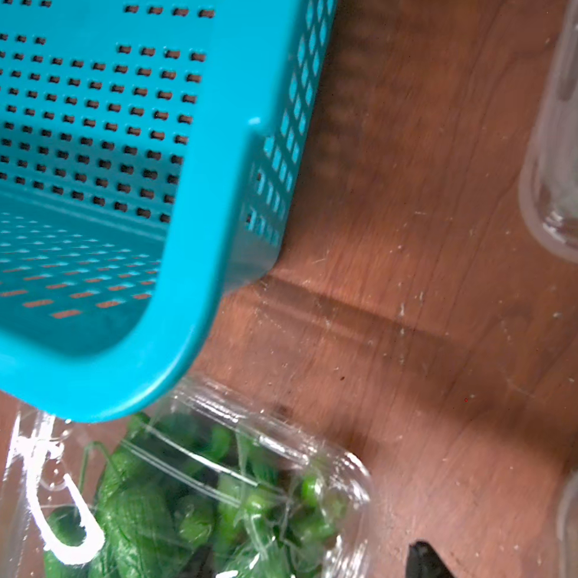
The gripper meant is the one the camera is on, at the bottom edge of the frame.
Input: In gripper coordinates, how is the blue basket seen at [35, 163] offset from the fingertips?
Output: left: 15.8 centimeters, up: 7.4 centimeters, forward: 17.1 centimeters
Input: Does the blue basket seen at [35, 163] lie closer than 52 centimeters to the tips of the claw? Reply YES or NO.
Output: YES
